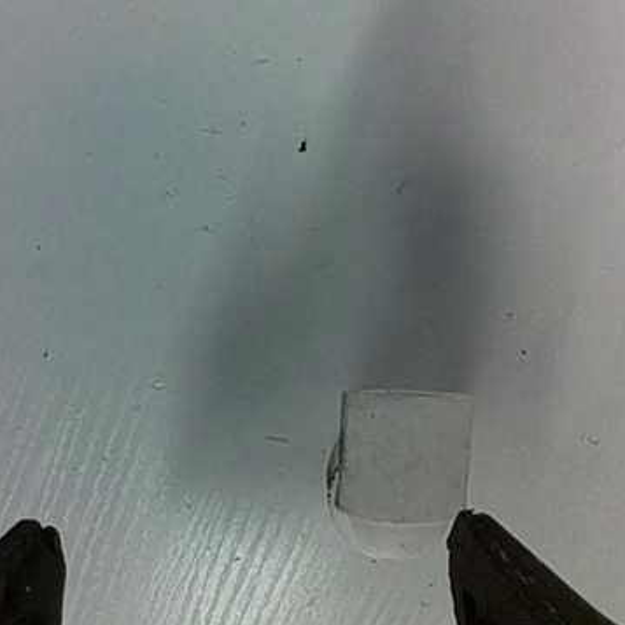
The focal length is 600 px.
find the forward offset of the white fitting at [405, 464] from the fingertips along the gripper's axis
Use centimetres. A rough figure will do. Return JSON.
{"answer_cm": 3}
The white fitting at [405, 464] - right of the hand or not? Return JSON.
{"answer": true}
